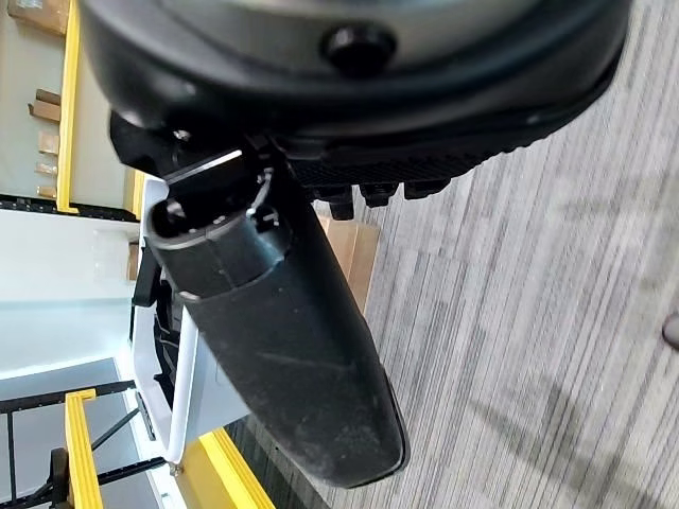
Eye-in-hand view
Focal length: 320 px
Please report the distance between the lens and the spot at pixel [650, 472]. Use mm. about 477 mm
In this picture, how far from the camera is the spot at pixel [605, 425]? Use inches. about 20.8 in
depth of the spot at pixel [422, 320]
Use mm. about 829 mm
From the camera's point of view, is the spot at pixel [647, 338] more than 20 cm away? yes
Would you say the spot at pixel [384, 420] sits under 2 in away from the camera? no
